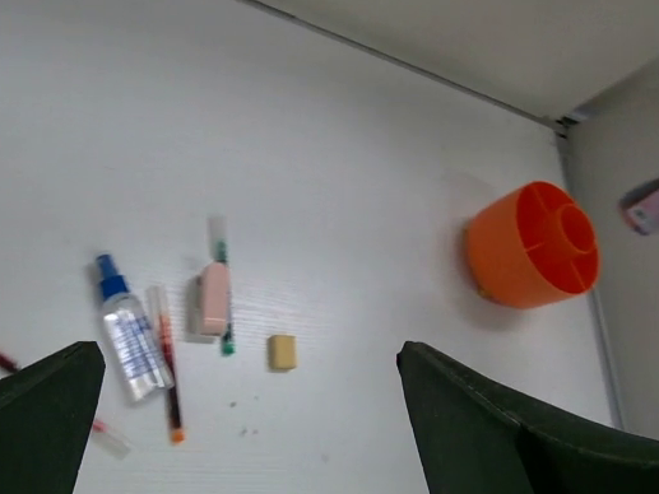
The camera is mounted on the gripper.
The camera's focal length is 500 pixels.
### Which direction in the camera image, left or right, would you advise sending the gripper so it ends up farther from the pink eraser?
Right

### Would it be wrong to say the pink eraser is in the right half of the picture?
Yes

